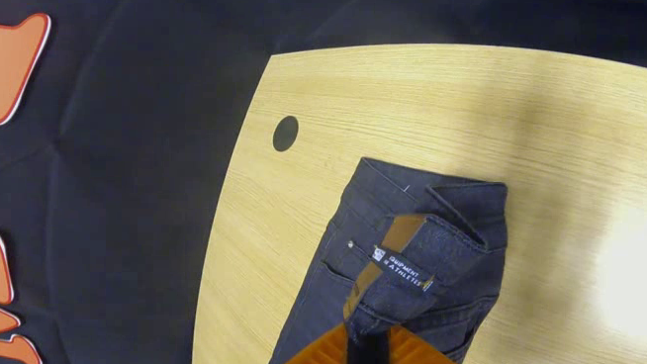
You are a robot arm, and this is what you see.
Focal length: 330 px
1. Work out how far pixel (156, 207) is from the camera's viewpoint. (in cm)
roughly 44.8 cm
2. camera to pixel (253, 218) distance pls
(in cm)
roughly 43.3 cm
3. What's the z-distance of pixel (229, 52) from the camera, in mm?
roughly 452 mm
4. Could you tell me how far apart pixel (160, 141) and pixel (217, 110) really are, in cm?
roughly 10.7 cm
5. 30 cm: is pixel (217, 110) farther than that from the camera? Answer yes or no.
yes
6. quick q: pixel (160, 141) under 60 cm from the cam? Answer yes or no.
yes
